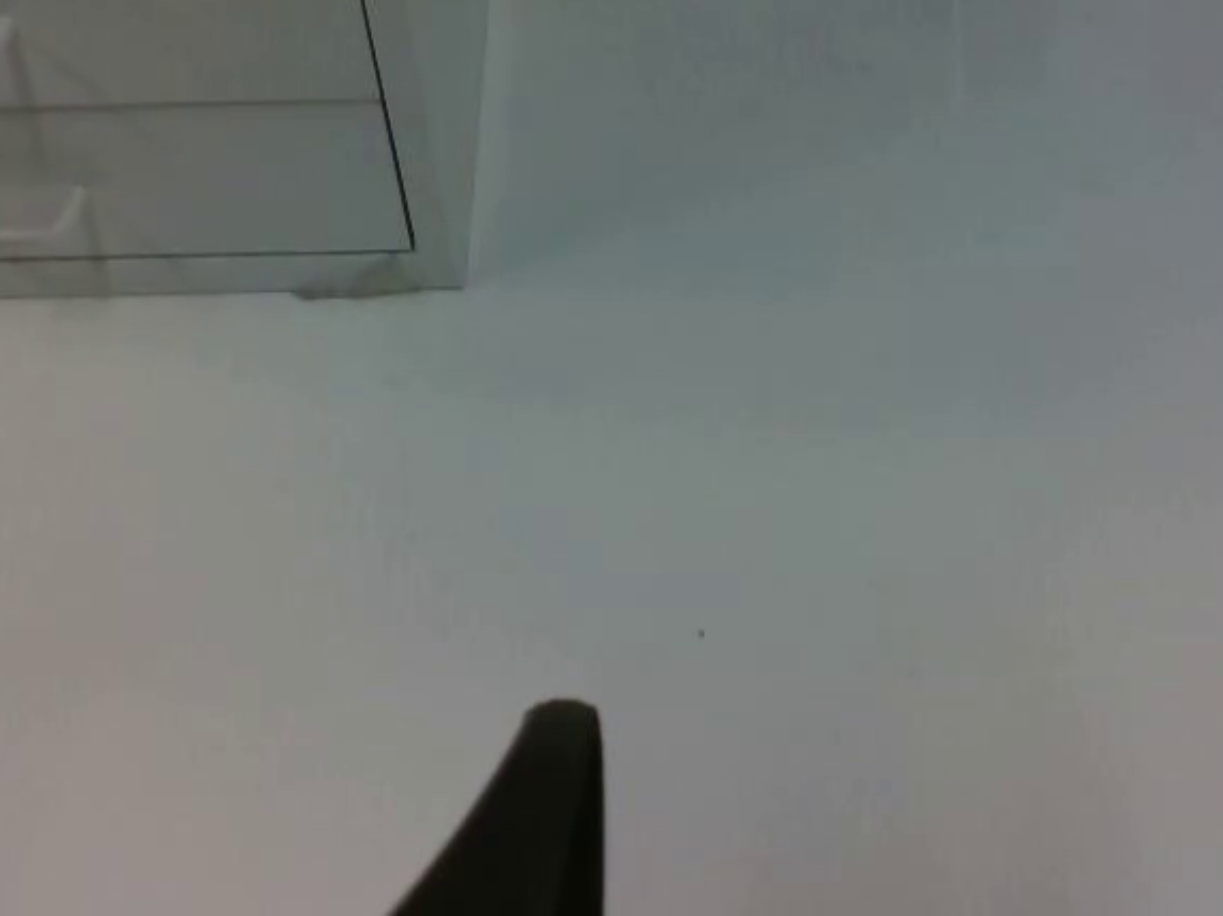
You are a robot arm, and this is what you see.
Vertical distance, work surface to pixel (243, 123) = 3.5 in.
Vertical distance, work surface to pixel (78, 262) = 0.8 in.
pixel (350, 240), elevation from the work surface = 1.1 in.
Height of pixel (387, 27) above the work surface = 5.1 in.
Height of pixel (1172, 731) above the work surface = 0.0 in.
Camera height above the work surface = 15.0 in.
